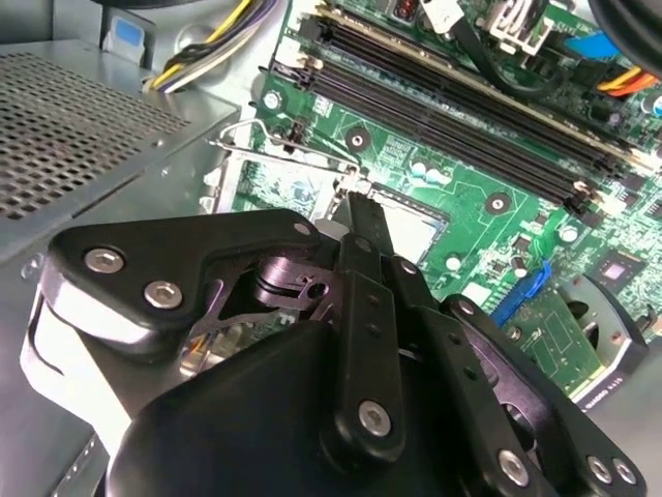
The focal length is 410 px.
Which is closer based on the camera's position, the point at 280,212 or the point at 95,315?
the point at 95,315

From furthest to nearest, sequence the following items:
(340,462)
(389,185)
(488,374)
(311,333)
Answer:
(389,185), (488,374), (311,333), (340,462)

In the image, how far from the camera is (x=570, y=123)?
0.161m

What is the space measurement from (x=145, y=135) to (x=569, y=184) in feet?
0.586

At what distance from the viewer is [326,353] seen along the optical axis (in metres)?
0.081

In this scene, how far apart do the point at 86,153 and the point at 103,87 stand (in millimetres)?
60

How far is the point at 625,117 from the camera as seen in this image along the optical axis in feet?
0.561

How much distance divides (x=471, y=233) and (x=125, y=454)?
0.189 meters

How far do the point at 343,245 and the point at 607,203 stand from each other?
12.8 centimetres

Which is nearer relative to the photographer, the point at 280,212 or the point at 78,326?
the point at 78,326

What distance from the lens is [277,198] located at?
21.6cm

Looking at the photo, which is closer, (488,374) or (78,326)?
(78,326)

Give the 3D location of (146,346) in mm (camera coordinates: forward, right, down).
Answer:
(67, -30, 16)

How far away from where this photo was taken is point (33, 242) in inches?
3.43

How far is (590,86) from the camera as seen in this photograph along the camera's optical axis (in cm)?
15.2

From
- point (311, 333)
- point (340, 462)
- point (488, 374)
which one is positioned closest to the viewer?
point (340, 462)

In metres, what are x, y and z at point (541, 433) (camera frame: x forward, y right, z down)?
(0.093, 0.048, 0.043)

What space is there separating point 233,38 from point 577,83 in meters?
0.140

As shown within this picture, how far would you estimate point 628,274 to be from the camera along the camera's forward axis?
0.206 metres

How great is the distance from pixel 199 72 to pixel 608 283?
22.5 cm

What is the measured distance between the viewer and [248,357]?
7.3 centimetres

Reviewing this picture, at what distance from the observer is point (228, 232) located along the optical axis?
0.316 feet

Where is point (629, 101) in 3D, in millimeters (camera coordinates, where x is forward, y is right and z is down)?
(168, 125, -60)
